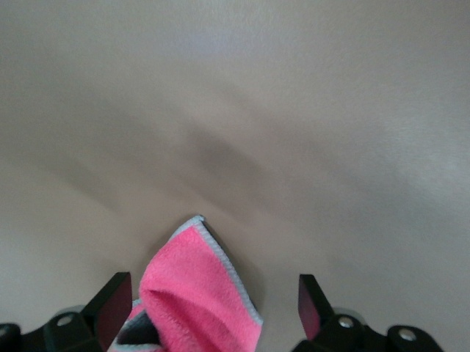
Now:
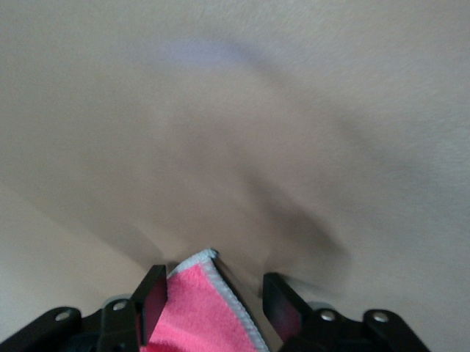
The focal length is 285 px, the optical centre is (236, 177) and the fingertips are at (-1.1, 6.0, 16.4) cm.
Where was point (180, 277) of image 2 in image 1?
[179, 236]
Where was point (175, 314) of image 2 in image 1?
[174, 265]
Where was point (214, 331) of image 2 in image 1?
[202, 277]
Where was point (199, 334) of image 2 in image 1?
[190, 281]
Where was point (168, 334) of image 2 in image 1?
[166, 284]
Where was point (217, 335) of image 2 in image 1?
[204, 280]
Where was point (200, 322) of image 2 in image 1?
[192, 270]
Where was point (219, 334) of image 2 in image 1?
[206, 278]
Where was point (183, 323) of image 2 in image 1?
[180, 272]
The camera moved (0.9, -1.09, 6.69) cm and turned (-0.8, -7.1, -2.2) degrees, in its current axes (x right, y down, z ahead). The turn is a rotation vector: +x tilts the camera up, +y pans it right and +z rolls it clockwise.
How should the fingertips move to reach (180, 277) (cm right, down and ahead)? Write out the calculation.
Match in image 1: (179, 236)
Lens distortion: small
With the camera's turn undone = (179, 236) rotated by (0.8, 7.1, 2.2) degrees = (213, 229)
Shift in y = 229 - 277 = -48 px
Pixels from centre = 229 - 177 = 52 px
Depth = (focal length * move down - pixels from centre * move ahead) / shift = (285 * (-1.09) - 52 * 6.69) / (-48) = (-310.65 - 347.88) / (-48) = -658.53 / (-48) = 13.7 cm
Right of the camera = (x - centre x) * depth / focal length = (180 - 236) * 13.7 / 285 = -2.7 cm
Down from the camera = (y - centre y) * depth / focal length = (277 - 177) * 13.7 / 285 = 4.8 cm
From the fingertips = (right, down, depth) - fingertips = (-2.7, 4.8, 13.7) - (-1.1, 6.0, 16.4) = (-1.6, -1.2, -2.7) cm
Between the fingers? maybe
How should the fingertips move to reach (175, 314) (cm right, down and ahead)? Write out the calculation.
Match in image 1: (174, 265)
Lens distortion: small
With the camera's turn undone = (174, 265) rotated by (0.8, 7.1, 2.2) degrees = (207, 257)
Shift in y = 257 - 314 = -57 px
Pixels from centre = 257 - 177 = 80 px
Depth = (focal length * move down - pixels from centre * move ahead) / shift = (285 * (-1.09) - 80 * 6.69) / (-57) = (-310.65 - 535.2) / (-57) = -845.85 / (-57) = 14.8 cm
Right of the camera = (x - centre x) * depth / focal length = (175 - 236) * 14.8 / 285 = -3.2 cm
Down from the camera = (y - centre y) * depth / focal length = (314 - 177) * 14.8 / 285 = 7.1 cm
From the fingertips = (right, down, depth) - fingertips = (-3.2, 7.1, 14.8) - (-1.1, 6.0, 16.4) = (-2.1, 1.1, -1.6) cm
Between the fingers? maybe
